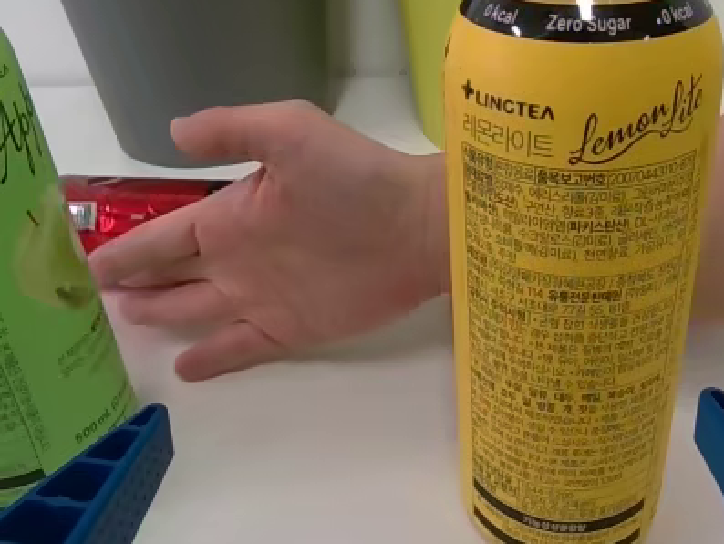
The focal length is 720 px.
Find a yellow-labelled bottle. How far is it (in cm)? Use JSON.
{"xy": [584, 227], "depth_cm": 15.0}
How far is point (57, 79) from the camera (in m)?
0.619
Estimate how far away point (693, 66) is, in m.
0.138
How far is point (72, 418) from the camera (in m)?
0.231
